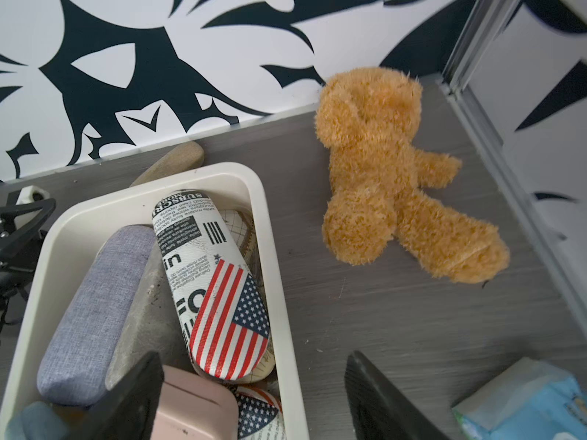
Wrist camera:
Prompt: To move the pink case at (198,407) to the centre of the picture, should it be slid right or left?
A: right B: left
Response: A

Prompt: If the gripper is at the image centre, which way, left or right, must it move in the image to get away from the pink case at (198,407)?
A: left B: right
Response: B

